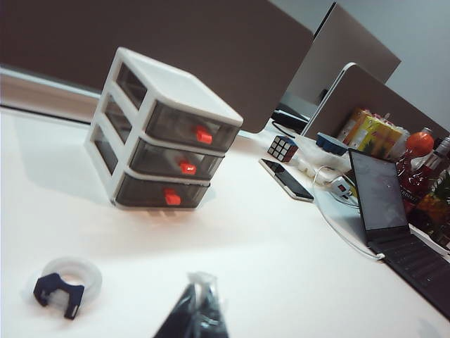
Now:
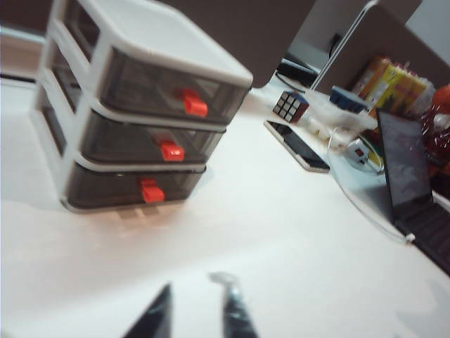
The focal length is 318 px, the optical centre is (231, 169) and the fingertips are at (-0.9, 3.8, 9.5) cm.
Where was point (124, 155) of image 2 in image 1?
[156, 169]
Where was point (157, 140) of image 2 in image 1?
[178, 160]
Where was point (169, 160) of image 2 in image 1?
[185, 174]
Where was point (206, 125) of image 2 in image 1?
[211, 151]
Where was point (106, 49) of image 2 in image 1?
[151, 100]
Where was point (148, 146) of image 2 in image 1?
[172, 164]
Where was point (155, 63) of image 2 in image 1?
[180, 109]
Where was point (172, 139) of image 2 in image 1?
[188, 160]
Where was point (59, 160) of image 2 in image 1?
[109, 175]
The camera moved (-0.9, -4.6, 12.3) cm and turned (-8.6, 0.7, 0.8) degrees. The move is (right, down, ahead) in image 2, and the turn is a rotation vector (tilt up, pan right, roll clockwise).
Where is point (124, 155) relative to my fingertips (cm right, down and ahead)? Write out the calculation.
In image 1: (156, 169)
Lens distortion: small
Without the rotation = (156, 169) rotated by (8.6, -0.7, -0.8) degrees = (151, 122)
Shift in y = 122 - 155 = -33 px
Pixels from centre = 122 - 169 = -47 px
Depth = (focal length × move down - pixels from centre × move ahead) / shift = (318 × (-4.6) - (-47) × 12.3) / (-33) = (-1462.8 - (-578.1)) / (-33) = -884.7 / (-33) = 26.8 cm
Right of the camera = (x - centre x) × depth / focal length = (124 - 231) × 26.8 / 318 = -9.0 cm
Down from the camera = (y - centre y) × depth / focal length = (155 - 169) × 26.8 / 318 = -1.2 cm
From the fingertips = (right, down, depth) - fingertips = (-9.0, -1.2, 26.8) - (-0.9, 3.8, 9.5) = (-8.1, -5.0, 17.3) cm
Between the fingers? no
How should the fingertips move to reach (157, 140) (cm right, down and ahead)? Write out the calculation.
In image 1: (178, 160)
Lens distortion: small
Without the rotation = (178, 160) rotated by (8.6, -0.7, -0.8) degrees = (173, 112)
Shift in y = 112 - 140 = -28 px
Pixels from centre = 112 - 169 = -57 px
Depth = (focal length × move down - pixels from centre × move ahead) / shift = (318 × (-4.6) - (-57) × 12.3) / (-28) = (-1462.8 - (-701.1)) / (-28) = -761.7 / (-28) = 27.2 cm
Right of the camera = (x - centre x) × depth / focal length = (157 - 231) × 27.2 / 318 = -6.3 cm
Down from the camera = (y - centre y) × depth / focal length = (140 - 169) × 27.2 / 318 = -2.5 cm
From the fingertips = (right, down, depth) - fingertips = (-6.3, -2.5, 27.2) - (-0.9, 3.8, 9.5) = (-5.4, -6.3, 17.7) cm
Between the fingers? no
